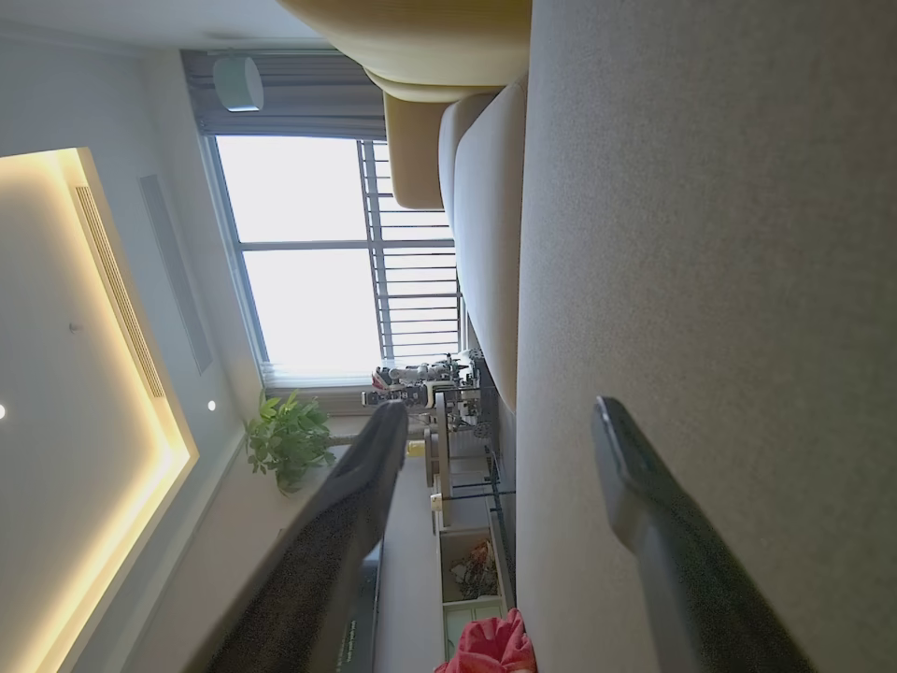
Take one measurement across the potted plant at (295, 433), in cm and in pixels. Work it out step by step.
Actual span ≈ 55.4 cm
Edges: (260, 471), (319, 409)
Span in pixels = √((319 − 260)² + (471 − 409)²) = 86 px
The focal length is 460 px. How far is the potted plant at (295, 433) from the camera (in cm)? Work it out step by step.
Depth = focal length × actual span / span in pixels = 460 × 55.4 / 86 = 296.3 cm
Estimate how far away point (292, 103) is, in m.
2.78
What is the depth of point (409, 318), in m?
3.57
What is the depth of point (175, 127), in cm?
276.2
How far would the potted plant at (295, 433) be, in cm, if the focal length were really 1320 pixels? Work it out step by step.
Depth = focal length × actual span / span in pixels = 1320 × 55.4 / 86 = 850.3 cm
